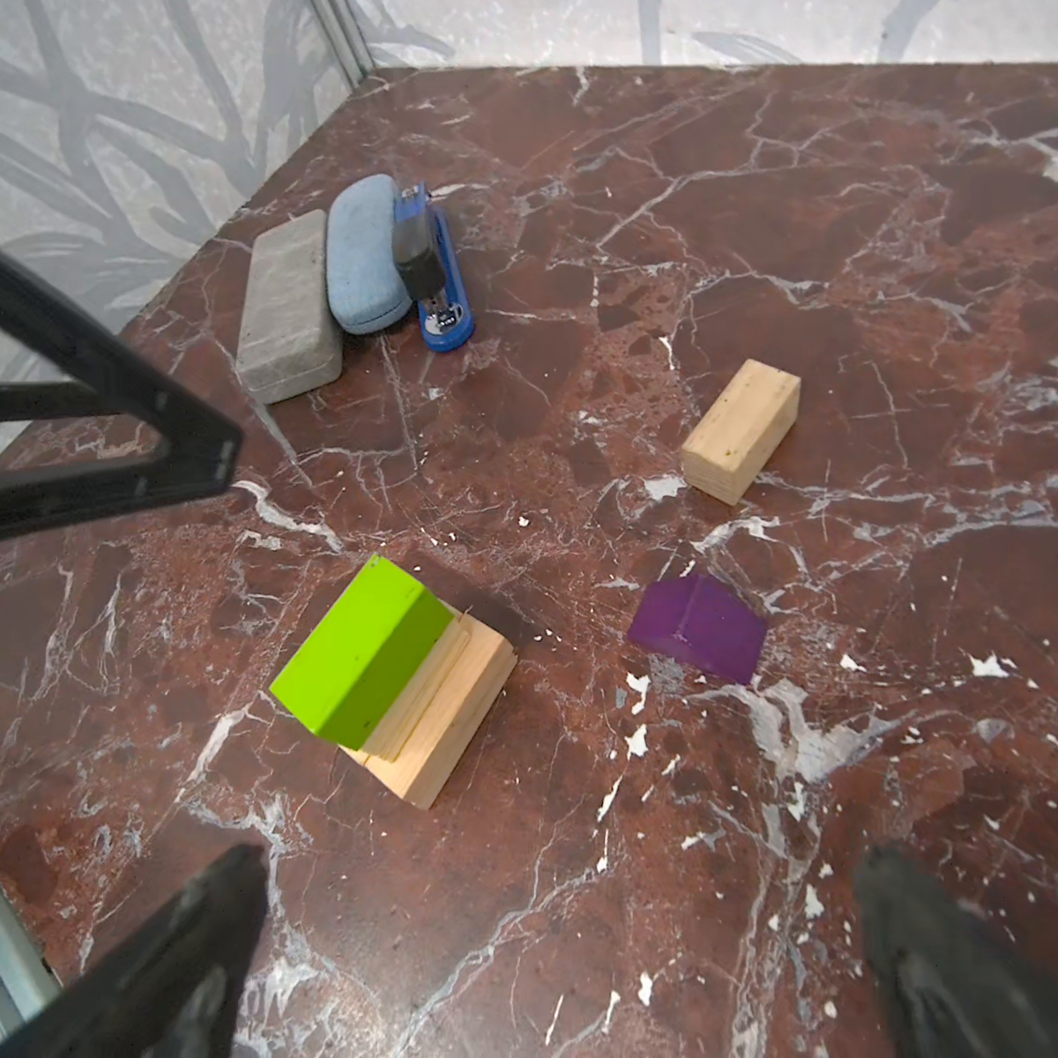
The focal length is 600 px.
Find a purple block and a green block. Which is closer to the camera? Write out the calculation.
Purple block: at (696, 622), depth ≈ 25.1 cm
Green block: at (344, 677), depth ≈ 21.1 cm
Compare the depths: 21.1 < 25.1
Closer to the camera: green block
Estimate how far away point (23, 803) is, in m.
0.335
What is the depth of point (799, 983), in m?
0.208
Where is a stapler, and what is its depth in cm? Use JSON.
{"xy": [427, 262], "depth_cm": 37.6}
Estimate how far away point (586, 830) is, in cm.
25.0
